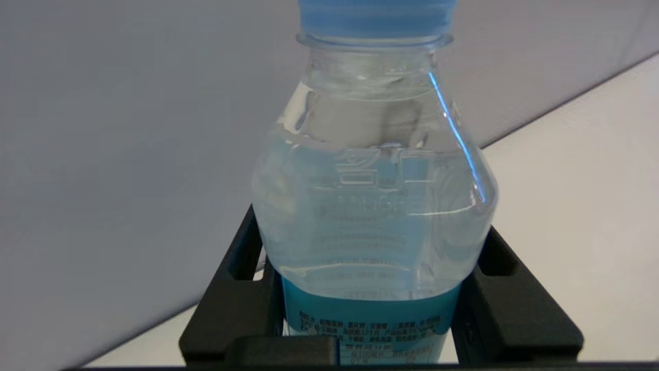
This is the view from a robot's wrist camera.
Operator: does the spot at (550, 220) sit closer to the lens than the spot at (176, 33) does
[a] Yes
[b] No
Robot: b
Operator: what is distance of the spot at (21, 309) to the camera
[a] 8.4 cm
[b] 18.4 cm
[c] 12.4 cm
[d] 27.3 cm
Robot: b
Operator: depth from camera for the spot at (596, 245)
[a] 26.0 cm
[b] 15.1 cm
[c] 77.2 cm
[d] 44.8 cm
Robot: a
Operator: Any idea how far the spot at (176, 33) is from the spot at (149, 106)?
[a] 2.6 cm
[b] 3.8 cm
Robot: b
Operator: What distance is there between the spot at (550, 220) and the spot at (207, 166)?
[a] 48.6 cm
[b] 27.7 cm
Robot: b
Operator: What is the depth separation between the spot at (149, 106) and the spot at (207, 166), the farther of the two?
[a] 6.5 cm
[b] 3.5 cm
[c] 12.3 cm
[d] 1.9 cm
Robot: b
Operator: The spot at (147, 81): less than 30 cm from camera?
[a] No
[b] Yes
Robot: b
